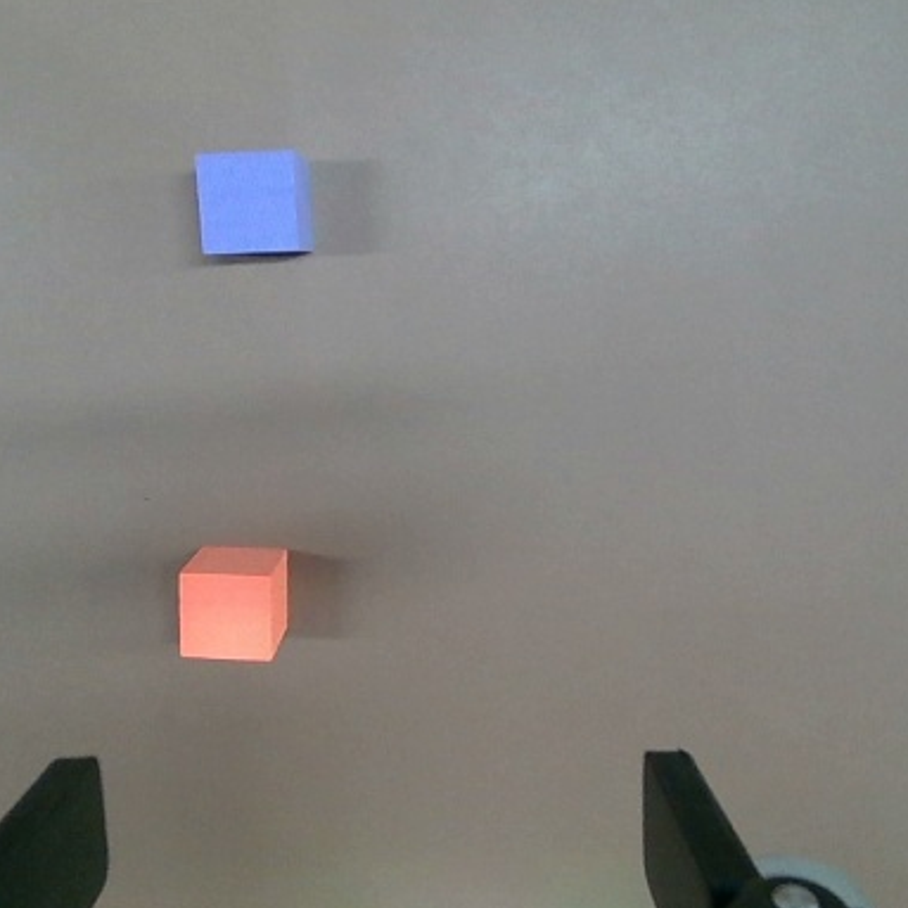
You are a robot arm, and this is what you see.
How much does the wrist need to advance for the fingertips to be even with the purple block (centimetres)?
Around 40.9 centimeters to go.
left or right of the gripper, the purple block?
Pretty sure it's left.
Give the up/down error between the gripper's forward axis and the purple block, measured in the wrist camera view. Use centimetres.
You need 15.2 centimeters up.
